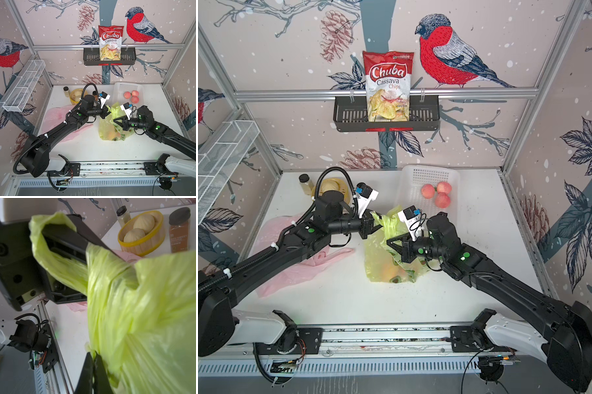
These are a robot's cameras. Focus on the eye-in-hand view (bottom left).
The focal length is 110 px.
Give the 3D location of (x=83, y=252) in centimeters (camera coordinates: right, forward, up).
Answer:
(-1.0, 7.4, 2.8)

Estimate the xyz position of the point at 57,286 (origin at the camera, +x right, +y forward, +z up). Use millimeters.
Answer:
(-39, 103, 8)

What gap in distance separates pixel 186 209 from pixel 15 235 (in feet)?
1.238

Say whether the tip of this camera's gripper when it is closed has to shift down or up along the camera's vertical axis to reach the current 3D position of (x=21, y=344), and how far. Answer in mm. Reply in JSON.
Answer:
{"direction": "down", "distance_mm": 100}

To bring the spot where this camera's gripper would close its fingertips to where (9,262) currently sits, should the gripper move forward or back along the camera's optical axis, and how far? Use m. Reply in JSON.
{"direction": "back", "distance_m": 0.021}

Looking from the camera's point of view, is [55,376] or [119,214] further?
[119,214]

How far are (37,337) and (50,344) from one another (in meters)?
0.061

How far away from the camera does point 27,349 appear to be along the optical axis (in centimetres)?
36.8

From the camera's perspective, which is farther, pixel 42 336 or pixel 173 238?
pixel 42 336

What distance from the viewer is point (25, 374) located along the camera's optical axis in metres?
0.434

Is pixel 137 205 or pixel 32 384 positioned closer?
pixel 32 384

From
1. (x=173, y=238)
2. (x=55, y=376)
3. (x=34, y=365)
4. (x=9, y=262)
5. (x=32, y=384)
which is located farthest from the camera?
(x=34, y=365)

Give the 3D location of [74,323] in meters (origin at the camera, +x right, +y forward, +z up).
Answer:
(-0.096, 0.435, -0.103)

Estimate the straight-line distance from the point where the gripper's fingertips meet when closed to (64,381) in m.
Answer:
0.331

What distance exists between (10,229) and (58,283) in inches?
1.94

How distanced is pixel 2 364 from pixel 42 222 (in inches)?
30.58

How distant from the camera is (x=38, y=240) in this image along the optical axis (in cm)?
7.4

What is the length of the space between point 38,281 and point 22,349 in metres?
0.374

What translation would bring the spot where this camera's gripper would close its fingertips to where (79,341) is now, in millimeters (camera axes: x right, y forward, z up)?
(-59, 285, -96)

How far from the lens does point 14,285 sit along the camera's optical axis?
0.288 feet

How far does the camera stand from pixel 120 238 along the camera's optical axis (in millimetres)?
460

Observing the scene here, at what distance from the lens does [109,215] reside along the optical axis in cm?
70.7

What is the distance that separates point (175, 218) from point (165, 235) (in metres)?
0.135

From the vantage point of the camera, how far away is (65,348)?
1.302ft

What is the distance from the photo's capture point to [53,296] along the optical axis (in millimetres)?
107

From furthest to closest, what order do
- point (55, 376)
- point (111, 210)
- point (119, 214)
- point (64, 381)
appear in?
point (111, 210) → point (119, 214) → point (55, 376) → point (64, 381)

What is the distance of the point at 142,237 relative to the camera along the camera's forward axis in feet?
1.301
